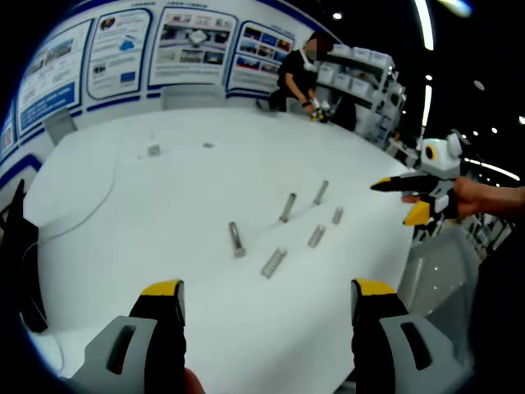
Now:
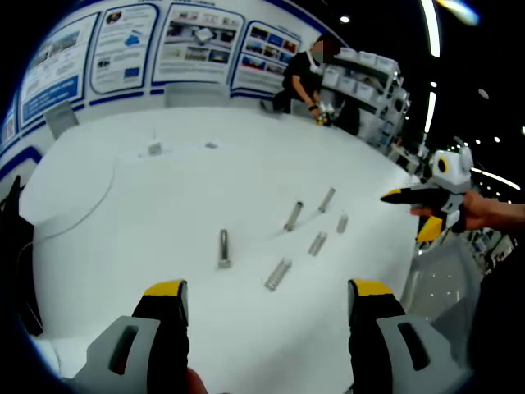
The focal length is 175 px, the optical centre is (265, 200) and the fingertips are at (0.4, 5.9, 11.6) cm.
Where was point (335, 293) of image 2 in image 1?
[335, 284]
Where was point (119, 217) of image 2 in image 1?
[121, 216]
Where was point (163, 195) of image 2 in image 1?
[163, 193]
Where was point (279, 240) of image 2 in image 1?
[275, 231]
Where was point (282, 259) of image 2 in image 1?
[278, 248]
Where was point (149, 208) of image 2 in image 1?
[150, 205]
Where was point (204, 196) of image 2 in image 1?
[203, 193]
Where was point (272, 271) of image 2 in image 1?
[268, 259]
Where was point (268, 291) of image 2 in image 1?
[265, 279]
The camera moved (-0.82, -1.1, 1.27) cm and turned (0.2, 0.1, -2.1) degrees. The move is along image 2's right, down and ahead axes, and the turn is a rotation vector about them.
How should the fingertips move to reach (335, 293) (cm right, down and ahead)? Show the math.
Same point in image 1: (335, 284)
Lens distortion: too large to triangulate
Depth ≈ 21.9 cm
Right of the camera ≈ 10.4 cm
Down from the camera ≈ 13.8 cm
Offset = (right, down, depth) - fingertips = (10.4, 13.8, 21.9) - (0.4, 5.9, 11.6) = (10.0, 7.9, 10.3) cm
Between the fingers? no
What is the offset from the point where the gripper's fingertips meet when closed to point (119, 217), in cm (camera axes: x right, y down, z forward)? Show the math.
Same point in image 1: (121, 216)
Lens distortion: too large to triangulate
Depth ≈ 21.2 cm
Right of the camera ≈ -24.0 cm
Down from the camera ≈ 2.8 cm
Offset = (right, down, depth) - fingertips = (-24.0, 2.8, 21.2) - (0.4, 5.9, 11.6) = (-24.4, -3.1, 9.6) cm
Between the fingers? no
